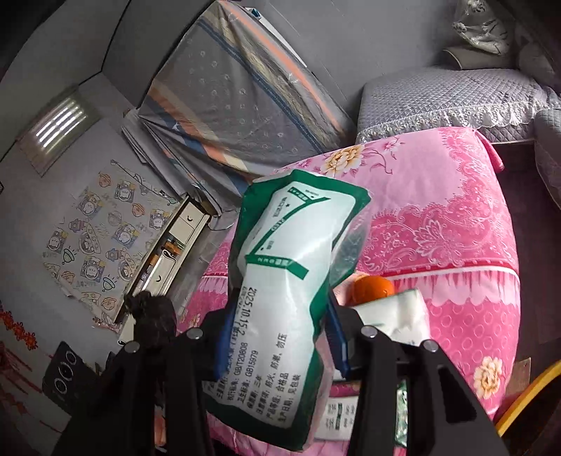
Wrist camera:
Guess how far point (x=304, y=275) is from the lens.
Answer: 92 mm
checking depth order, point (x=298, y=101) or point (x=399, y=351) nearer the camera?
Answer: point (x=399, y=351)
Please tell me the depth of point (x=296, y=219) as seen from the camera.
Answer: 106 mm
